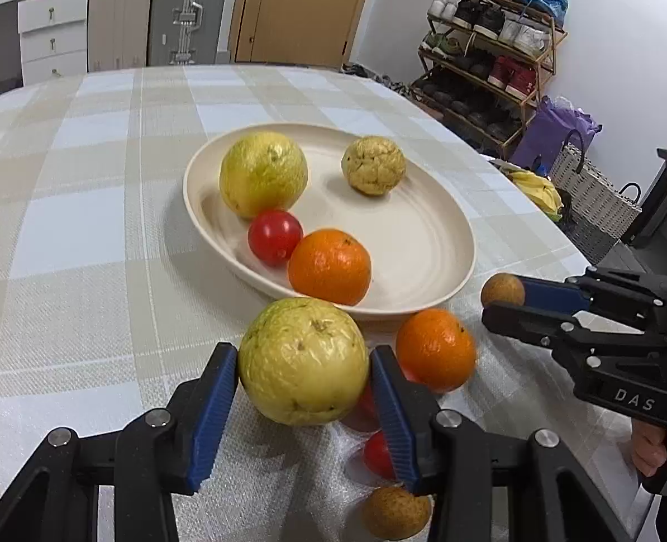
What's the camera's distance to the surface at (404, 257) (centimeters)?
26.1
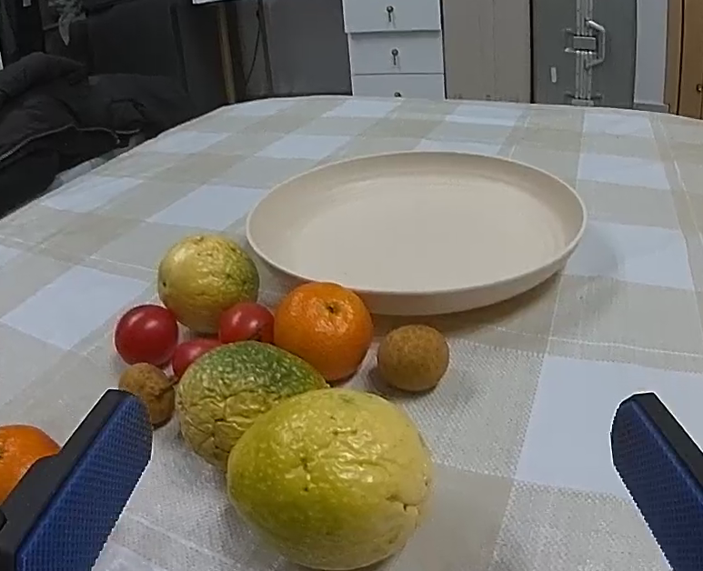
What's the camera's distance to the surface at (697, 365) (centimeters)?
21.3
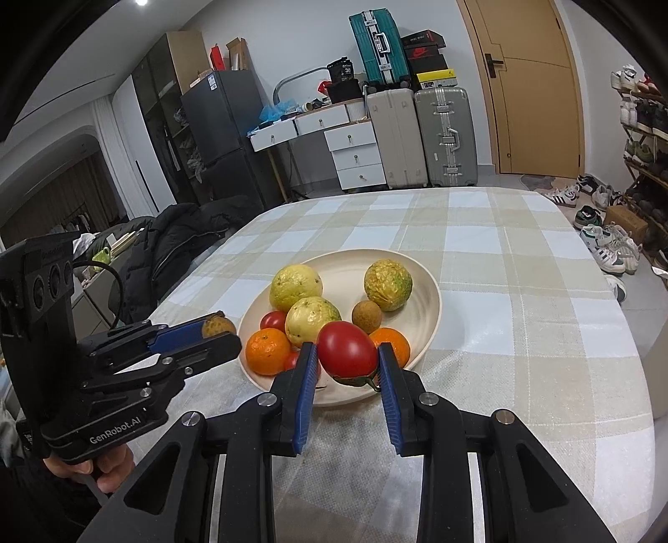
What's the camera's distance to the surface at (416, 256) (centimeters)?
32.0
